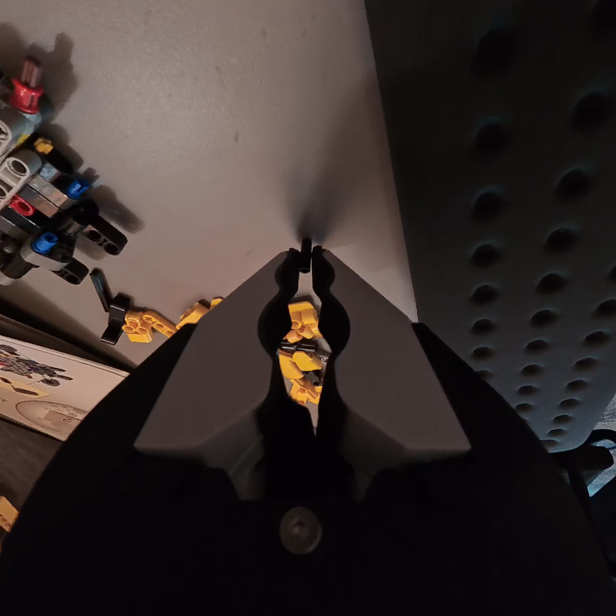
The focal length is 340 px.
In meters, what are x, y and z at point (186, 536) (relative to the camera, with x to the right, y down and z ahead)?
(-0.018, 0.033, 0.050)

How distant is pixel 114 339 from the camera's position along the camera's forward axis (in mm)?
199

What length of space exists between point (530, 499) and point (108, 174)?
16.3cm

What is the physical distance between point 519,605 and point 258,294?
0.284 ft

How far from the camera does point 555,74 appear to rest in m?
0.08

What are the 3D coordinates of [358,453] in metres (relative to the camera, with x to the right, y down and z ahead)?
(0.010, 0.030, 0.071)

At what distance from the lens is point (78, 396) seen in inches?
11.34

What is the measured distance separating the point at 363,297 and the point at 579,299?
0.314 feet

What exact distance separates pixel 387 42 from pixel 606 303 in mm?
131

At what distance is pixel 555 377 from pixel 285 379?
161 millimetres

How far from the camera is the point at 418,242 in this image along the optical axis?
0.13 meters

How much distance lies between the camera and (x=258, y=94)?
0.11 m

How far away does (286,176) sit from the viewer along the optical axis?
0.13m

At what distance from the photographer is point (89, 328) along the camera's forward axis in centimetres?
21.6

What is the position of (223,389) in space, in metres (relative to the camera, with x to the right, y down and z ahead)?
(-0.019, 0.018, 0.077)

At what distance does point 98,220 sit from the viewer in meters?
0.14

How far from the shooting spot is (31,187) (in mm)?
129

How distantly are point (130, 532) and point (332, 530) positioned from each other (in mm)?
29
